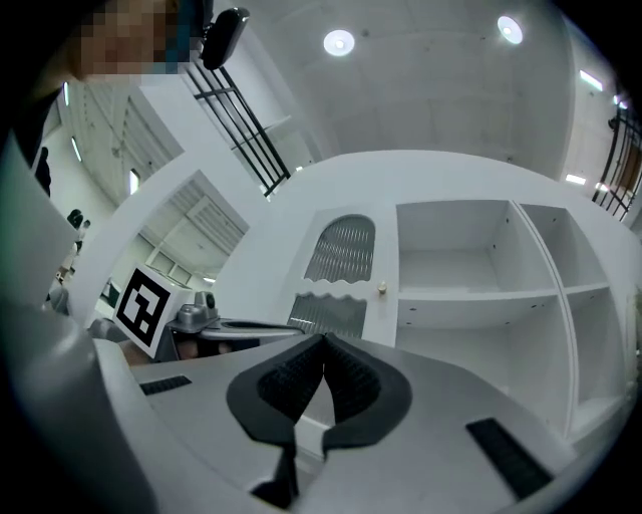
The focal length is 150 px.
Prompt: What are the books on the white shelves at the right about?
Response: There are no books to describe, as the white shelves at the right look empty.

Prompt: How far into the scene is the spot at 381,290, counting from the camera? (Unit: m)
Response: Around 0.289 meters.

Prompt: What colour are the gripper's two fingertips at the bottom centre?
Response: The gripper's fingertips are black.

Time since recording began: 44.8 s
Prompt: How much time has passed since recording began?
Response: 44.8 seconds

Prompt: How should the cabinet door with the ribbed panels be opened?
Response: Grip the small knob at the door's edge and pull gently, keeping pressure off the ribbed panels.

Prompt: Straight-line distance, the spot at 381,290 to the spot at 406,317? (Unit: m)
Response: Just about 0.155 meters.

